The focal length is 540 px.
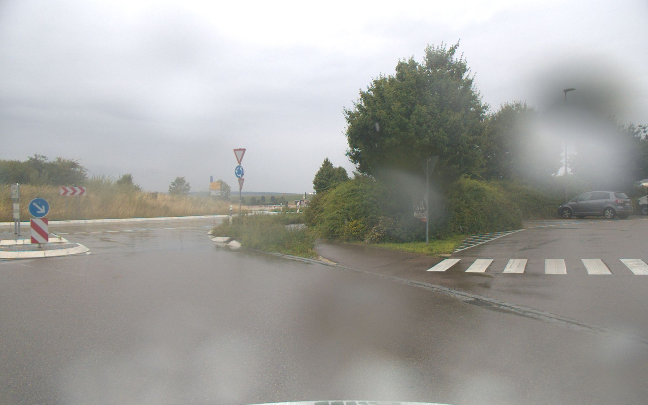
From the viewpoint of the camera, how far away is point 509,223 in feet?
73.6

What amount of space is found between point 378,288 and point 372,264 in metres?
3.18

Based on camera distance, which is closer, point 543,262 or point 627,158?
point 543,262

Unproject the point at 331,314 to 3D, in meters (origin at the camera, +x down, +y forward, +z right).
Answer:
(1.52, 7.54, 0.03)

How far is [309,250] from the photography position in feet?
53.3

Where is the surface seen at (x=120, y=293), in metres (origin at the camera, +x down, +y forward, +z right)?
(1.59, 9.65, -3.69)

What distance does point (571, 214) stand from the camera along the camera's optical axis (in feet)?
108

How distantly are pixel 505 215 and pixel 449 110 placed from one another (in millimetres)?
6842

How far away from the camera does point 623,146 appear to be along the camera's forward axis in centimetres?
3825

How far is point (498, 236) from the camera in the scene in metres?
19.5

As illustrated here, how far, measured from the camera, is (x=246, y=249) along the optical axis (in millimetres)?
18571

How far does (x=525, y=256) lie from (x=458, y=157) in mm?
4723

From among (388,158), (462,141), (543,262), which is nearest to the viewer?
(543,262)

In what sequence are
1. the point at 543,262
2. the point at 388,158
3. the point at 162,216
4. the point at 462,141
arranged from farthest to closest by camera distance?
the point at 162,216 > the point at 388,158 > the point at 462,141 > the point at 543,262

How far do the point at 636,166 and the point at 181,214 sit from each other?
3212 centimetres

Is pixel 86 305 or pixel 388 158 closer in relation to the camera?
pixel 86 305

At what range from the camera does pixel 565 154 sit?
36.8 metres

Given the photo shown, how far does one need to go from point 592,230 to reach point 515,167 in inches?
637

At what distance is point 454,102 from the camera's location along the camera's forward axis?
57.1 ft

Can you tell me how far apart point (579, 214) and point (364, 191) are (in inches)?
673

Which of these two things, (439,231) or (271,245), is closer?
(271,245)

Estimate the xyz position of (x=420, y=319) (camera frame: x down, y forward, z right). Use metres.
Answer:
(1.47, 6.98, 1.16)

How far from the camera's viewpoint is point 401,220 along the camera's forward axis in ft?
62.9
